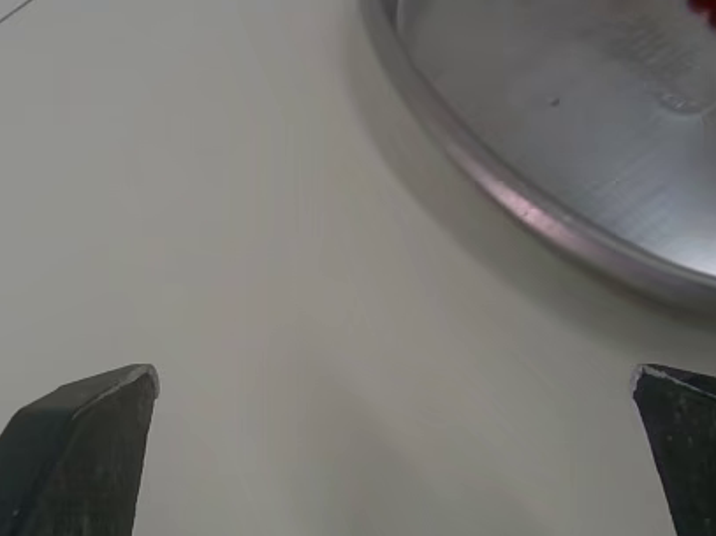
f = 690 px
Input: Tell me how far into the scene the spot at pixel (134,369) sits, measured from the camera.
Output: I'd estimate 97 mm.
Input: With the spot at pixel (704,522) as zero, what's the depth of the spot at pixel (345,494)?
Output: 70 mm more distance.
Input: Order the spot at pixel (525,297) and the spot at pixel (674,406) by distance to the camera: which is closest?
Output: The spot at pixel (674,406) is in front.
